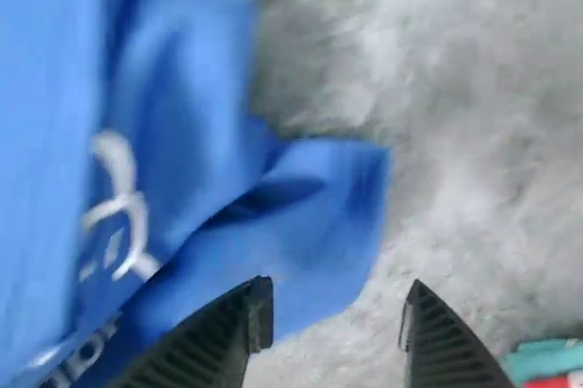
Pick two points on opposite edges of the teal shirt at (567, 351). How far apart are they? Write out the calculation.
Real span ≈ 1.4 cm
Edge pixels: (564, 339), (572, 372)
Span in pixels = √((572 − 564)² + (372 − 339)²) = 34 px
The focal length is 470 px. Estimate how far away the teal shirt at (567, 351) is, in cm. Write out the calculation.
Depth = focal length × real span / span in pixels = 470 × 1.4 / 34 = 19.4 cm
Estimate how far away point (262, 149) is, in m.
0.151
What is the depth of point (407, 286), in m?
0.188
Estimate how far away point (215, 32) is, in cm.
13.1
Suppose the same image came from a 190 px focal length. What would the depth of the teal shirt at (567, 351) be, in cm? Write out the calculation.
Depth = focal length × real span / span in pixels = 190 × 1.4 / 34 = 7.8 cm
